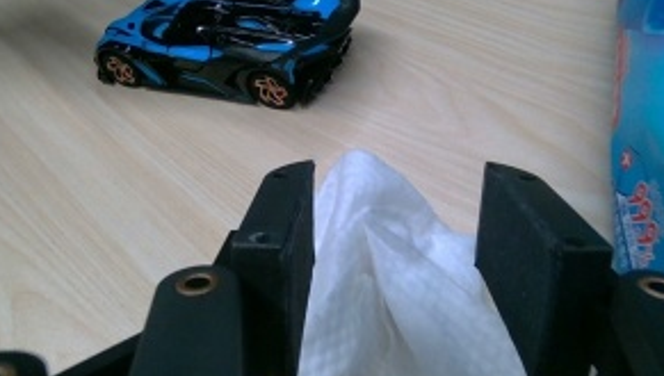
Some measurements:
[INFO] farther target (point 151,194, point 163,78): Point 163,78.
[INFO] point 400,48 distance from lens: 25.1 centimetres.
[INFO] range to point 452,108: 21.7 centimetres.
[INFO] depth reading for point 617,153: 16.2 centimetres.
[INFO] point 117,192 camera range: 21.5 centimetres.
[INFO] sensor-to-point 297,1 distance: 23.8 centimetres.
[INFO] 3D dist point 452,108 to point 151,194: 13.5 centimetres.
